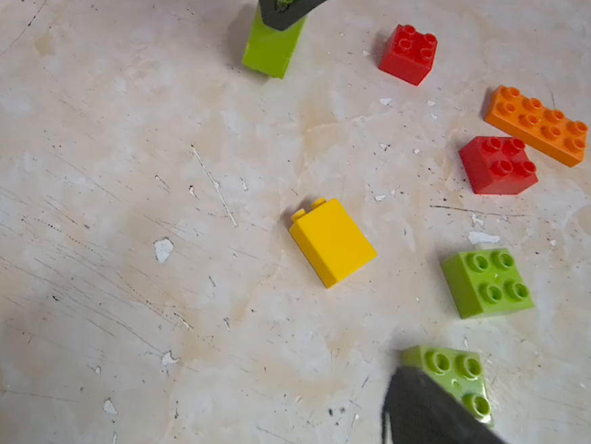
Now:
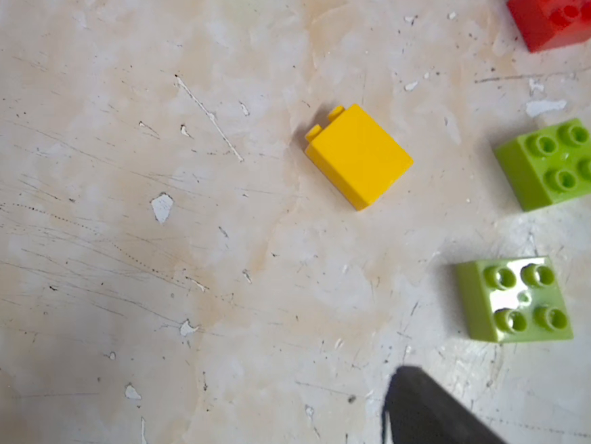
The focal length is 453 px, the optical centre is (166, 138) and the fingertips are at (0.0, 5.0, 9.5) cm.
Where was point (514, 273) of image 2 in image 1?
[449, 360]
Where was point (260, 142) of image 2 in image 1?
[253, 214]
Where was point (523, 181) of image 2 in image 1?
[462, 292]
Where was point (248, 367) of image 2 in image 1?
[217, 405]
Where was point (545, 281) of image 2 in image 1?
[473, 372]
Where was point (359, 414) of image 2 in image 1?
out of view
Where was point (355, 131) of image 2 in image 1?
[333, 219]
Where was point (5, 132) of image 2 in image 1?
[39, 158]
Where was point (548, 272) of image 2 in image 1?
[476, 365]
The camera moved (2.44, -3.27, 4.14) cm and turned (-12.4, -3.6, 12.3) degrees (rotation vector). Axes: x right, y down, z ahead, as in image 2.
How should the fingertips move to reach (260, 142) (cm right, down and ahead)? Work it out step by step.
Same point in image 1: (253, 214)
Lens distortion: small, but non-square pixels can throw off triangulation
Depth ≈ 24.0 cm
Right of the camera = (x - centre x) × depth / focal length = (260 - 166) × 24.0 / 453 = 5.0 cm
Down from the camera = (y - centre y) × depth / focal length = (142 - 138) × 24.0 / 453 = 0.2 cm
From the fingertips = (right, down, depth) - fingertips = (5.0, 0.2, 24.0) - (0.0, 5.0, 9.5) = (5.0, -4.8, 14.5) cm
Between the fingers? no
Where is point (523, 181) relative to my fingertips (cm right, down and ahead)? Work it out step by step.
Same point in image 1: (462, 292)
Lens distortion: small, but non-square pixels can throw off triangulation
Depth ≈ 21.5 cm
Right of the camera = (x - centre x) × depth / focal length = (523 - 166) × 21.5 / 453 = 16.9 cm
Down from the camera = (y - centre y) × depth / focal length = (181 - 138) × 21.5 / 453 = 2.0 cm
From the fingertips = (right, down, depth) - fingertips = (16.9, 2.0, 21.5) - (0.0, 5.0, 9.5) = (16.9, -3.0, 12.0) cm
Between the fingers? no
